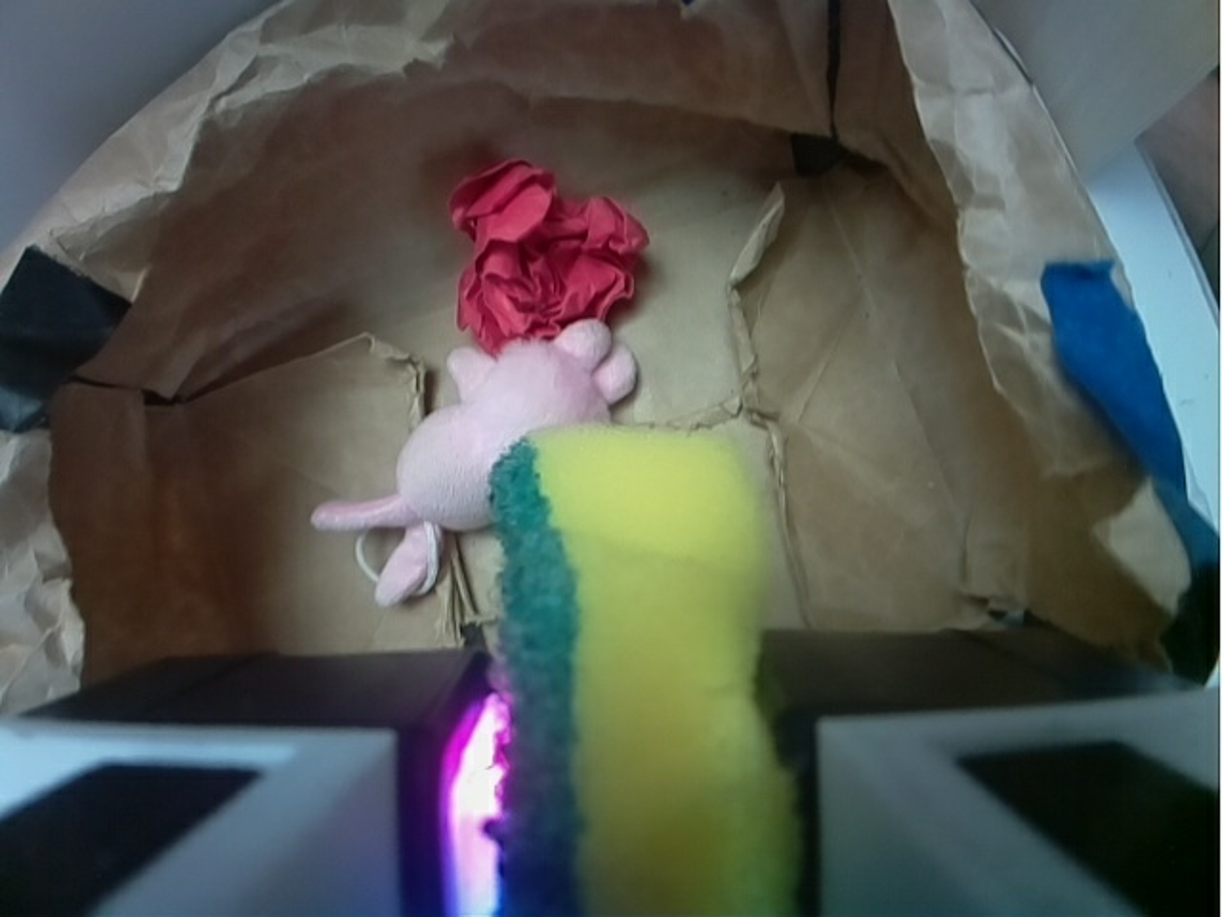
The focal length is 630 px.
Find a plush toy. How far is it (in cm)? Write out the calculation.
Pixel: (566, 381)
Edges: (381, 527), (600, 321)
Span in the image = sqrt((600 - 381)**2 + (527 - 321)**2) = 301 px
True span ~ 8.9 cm
Distance = focal length * true span / span in the image = 630 * 8.9 / 301 = 18.6 cm
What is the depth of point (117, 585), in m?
0.188
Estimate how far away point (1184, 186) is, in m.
0.198
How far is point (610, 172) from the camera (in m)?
0.206
